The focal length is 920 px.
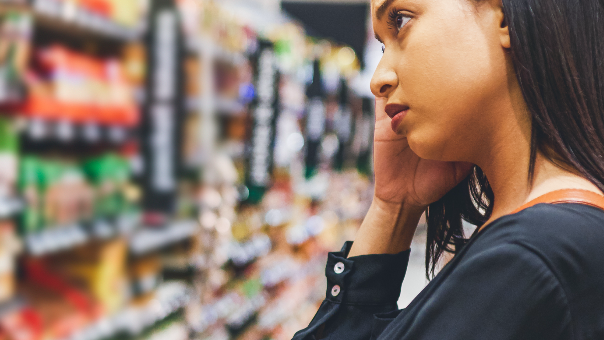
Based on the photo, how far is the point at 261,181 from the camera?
5.18 metres

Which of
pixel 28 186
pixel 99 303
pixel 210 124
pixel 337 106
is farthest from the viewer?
pixel 337 106

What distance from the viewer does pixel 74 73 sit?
3.36 metres

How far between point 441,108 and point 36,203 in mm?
2373

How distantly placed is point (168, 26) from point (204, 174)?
32.8 inches

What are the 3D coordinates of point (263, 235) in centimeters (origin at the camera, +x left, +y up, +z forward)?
(26, -45, 630)

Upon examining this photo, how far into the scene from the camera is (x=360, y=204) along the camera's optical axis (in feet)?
35.5

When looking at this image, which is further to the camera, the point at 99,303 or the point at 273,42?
the point at 273,42

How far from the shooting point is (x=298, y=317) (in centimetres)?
801

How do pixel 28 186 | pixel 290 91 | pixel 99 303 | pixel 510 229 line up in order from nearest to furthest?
pixel 510 229 → pixel 28 186 → pixel 99 303 → pixel 290 91

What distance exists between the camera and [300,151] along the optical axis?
7043 millimetres

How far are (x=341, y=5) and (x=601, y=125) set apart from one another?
10788 mm

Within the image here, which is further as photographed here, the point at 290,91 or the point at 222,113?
the point at 290,91

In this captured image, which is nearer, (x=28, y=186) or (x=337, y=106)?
(x=28, y=186)

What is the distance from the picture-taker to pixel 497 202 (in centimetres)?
97

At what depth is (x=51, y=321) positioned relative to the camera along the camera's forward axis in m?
3.28

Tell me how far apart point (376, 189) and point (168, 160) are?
9.47ft

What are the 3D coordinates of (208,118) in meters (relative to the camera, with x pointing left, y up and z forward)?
(0.45, 0.25, 4.40)

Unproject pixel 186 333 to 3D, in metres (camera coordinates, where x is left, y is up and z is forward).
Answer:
(0.58, -0.82, 4.56)

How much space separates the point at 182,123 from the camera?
4.04 meters

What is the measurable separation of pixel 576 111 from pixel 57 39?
127 inches

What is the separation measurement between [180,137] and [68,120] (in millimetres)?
840

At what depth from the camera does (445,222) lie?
121 centimetres
